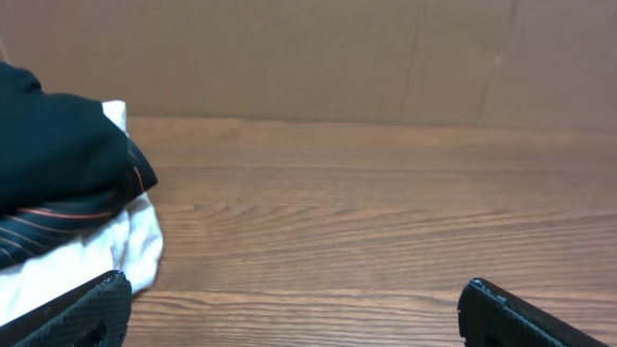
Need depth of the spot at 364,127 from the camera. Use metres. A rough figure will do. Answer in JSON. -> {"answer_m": 0.61}
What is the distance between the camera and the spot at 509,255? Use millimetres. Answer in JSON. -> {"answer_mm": 357}
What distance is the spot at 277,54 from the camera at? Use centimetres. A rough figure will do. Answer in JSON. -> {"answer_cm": 55}
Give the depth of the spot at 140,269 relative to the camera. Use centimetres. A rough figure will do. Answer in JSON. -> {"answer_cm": 29}
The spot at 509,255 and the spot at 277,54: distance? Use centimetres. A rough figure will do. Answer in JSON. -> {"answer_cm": 42}
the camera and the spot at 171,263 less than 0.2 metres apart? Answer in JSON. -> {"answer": false}
